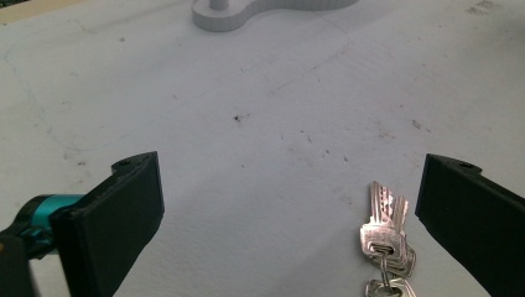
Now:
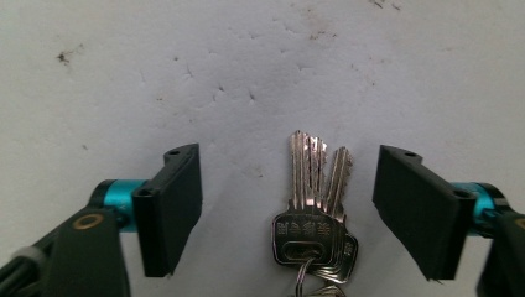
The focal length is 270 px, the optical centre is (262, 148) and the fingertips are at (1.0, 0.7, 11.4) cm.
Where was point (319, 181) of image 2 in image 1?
[389, 211]
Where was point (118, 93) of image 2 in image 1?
[266, 142]
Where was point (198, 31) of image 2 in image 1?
[316, 120]
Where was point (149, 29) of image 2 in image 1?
[288, 114]
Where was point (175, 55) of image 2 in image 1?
[302, 129]
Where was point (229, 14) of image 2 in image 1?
[333, 116]
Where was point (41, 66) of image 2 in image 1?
[223, 120]
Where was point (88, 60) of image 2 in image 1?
[251, 122]
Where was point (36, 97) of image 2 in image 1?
[218, 134]
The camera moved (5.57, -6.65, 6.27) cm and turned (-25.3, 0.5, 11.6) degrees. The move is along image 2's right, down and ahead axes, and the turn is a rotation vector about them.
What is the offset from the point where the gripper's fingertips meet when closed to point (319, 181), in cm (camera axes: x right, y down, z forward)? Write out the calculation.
Same point in image 1: (389, 211)
Lens distortion: small
With the camera's turn undone = (389, 211) rotated by (25.3, -0.5, -11.6) degrees = (386, 63)
Parallax in y = 63 - 181 = -118 px
Pixels from centre = 63 - 148 = -85 px
Depth = (focal length · move down - pixels from centre · move ahead) / parallax = (270 · (-6.65) - (-85) · 6.27) / (-118) = (-1795.5 - (-532.95)) / (-118) = -1262.55 / (-118) = 10.7 cm
Right of the camera = (x - centre x) · depth / focal length = (319 - 262) · 10.7 / 270 = 2.3 cm
Down from the camera = (y - centre y) · depth / focal length = (181 - 148) · 10.7 / 270 = 1.3 cm
Offset = (right, down, depth) - fingertips = (2.3, 1.3, 10.7) - (1.0, 0.7, 11.4) = (1.3, 0.6, -0.7) cm
Between the fingers? yes
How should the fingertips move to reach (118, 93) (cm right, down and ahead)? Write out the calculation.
Same point in image 1: (266, 142)
Lens distortion: small
With the camera's turn undone = (266, 142) rotated by (25.3, -0.5, -11.6) degrees = (249, 13)
Parallax in x = 249 - 118 = 131 px
Pixels from centre = 249 - 262 = -13 px
Depth = (focal length · move right - pixels from centre · move ahead) / parallax = (270 · 5.57 - (-13) · 6.27) / 131 = (1503.9 - (-81.51)) / 131 = 1585.41 / 131 = 12.1 cm
Right of the camera = (x - centre x) · depth / focal length = (118 - 262) · 12.1 / 270 = -6.5 cm
Down from the camera = (y - centre y) · depth / focal length = (93 - 148) · 12.1 / 270 = -2.5 cm
Offset = (right, down, depth) - fingertips = (-6.5, -2.5, 12.1) - (1.0, 0.7, 11.4) = (-7.5, -3.2, 0.7) cm
Between the fingers? no
